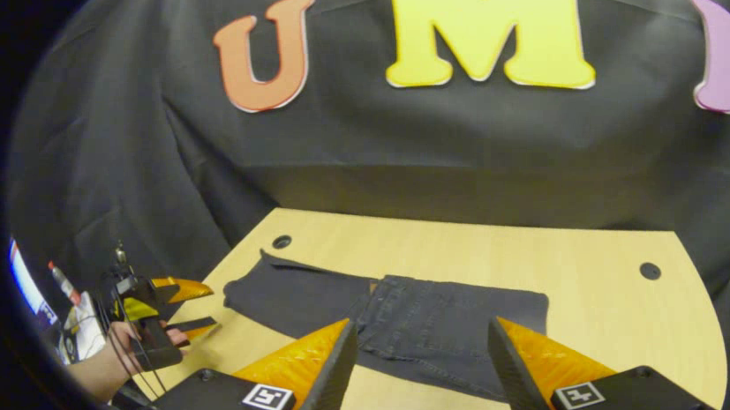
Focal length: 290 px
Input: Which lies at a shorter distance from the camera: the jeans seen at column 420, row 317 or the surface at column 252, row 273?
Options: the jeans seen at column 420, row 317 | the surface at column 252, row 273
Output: the jeans seen at column 420, row 317
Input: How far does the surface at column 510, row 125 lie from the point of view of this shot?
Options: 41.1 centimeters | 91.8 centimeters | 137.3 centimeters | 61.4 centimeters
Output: 41.1 centimeters
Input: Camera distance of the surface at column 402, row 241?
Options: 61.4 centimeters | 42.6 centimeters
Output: 61.4 centimeters
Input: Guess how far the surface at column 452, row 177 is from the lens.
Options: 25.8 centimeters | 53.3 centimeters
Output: 53.3 centimeters
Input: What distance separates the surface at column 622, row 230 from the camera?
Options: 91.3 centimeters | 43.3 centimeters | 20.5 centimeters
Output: 43.3 centimeters
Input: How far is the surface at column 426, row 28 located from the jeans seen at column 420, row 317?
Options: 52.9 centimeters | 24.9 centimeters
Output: 52.9 centimeters
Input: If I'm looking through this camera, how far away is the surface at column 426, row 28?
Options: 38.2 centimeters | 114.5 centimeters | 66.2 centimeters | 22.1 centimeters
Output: 38.2 centimeters
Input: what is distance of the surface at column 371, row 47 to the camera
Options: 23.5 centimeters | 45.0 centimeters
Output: 45.0 centimeters
